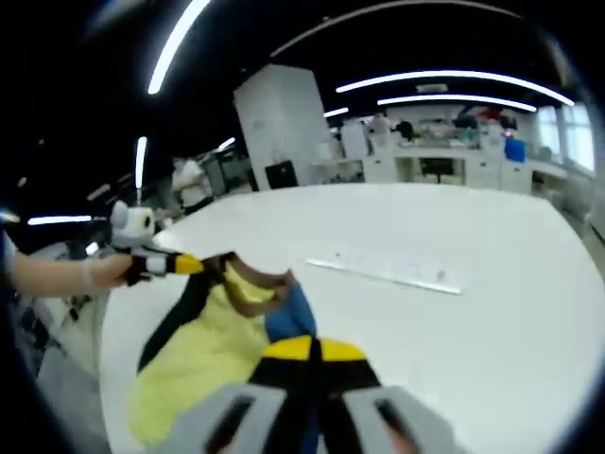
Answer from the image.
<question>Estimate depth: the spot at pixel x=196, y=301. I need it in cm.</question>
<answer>around 27.9 cm</answer>
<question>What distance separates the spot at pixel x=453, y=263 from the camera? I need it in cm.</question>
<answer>around 28.3 cm</answer>
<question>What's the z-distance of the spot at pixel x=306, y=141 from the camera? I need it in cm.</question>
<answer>around 270.6 cm</answer>
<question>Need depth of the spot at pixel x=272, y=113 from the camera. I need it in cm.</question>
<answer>around 232.8 cm</answer>
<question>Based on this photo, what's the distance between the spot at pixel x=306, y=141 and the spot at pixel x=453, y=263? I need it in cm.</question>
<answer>around 290.5 cm</answer>
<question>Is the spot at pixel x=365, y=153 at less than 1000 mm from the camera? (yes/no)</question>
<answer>no</answer>
